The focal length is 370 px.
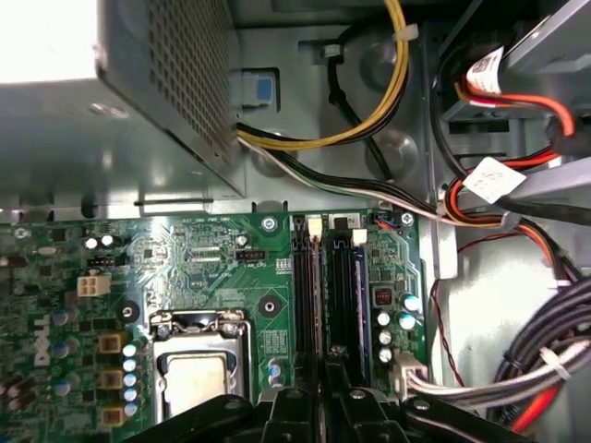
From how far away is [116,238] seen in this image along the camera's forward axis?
18.9cm

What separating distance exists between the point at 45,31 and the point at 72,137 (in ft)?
0.105

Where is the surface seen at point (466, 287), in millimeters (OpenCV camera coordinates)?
(98, 35, 207)

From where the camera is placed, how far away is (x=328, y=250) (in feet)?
0.593

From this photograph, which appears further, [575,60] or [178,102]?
[575,60]

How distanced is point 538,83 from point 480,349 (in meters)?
0.140

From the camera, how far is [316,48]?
21.0 centimetres

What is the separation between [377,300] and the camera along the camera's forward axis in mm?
186

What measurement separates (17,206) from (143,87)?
17.3 centimetres

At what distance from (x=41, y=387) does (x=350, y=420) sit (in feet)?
0.602

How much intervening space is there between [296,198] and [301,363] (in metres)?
0.095

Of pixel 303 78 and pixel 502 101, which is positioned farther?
pixel 303 78

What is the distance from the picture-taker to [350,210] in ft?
0.642

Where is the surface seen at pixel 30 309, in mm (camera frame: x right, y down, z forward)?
(-141, 44, 193)

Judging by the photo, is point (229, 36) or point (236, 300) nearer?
point (229, 36)

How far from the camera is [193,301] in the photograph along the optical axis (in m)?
0.193

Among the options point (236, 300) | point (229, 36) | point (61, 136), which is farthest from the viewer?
point (236, 300)

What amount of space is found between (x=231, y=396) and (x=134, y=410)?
0.114 m

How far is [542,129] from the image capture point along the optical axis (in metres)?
0.203

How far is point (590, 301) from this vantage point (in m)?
0.135

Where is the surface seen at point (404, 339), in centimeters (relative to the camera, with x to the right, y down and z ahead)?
(5.6, 5.8, 18.6)

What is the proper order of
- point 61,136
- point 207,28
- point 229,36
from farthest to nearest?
point 229,36
point 207,28
point 61,136

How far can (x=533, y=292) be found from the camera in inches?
8.18
